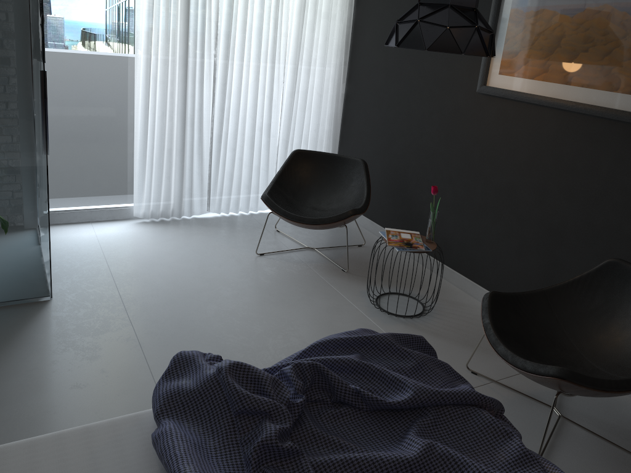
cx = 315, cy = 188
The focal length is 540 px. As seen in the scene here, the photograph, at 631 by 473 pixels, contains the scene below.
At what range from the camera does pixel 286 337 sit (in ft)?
9.68

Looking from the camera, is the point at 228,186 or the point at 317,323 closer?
the point at 317,323

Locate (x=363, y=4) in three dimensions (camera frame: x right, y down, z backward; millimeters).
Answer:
(406, -1560, -4629)

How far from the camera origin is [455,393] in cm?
160

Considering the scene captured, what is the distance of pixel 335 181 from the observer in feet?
14.1

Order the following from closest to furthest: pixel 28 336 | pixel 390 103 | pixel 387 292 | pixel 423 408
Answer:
pixel 423 408 → pixel 28 336 → pixel 387 292 → pixel 390 103

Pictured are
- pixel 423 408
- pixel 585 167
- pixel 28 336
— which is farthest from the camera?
pixel 585 167

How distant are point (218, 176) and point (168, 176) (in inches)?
16.6

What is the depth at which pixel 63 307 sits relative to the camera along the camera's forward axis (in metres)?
3.01

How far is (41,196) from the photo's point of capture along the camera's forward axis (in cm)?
290

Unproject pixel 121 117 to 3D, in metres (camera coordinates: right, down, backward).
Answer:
(-1.49, -0.54, -4.19)

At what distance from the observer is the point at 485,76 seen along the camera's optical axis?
136 inches

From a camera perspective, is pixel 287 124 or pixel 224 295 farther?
pixel 287 124

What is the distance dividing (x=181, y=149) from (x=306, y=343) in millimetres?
2087

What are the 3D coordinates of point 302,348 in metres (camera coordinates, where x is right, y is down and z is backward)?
(-0.07, 0.85, -2.87)

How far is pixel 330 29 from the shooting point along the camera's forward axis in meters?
4.72

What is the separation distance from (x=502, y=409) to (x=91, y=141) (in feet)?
11.5

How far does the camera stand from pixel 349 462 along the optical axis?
1.40 m

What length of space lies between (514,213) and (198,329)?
1.99m

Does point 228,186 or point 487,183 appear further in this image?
point 228,186

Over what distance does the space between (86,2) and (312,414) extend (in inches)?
134

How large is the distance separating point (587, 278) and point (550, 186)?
594 mm

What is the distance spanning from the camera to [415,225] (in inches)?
164
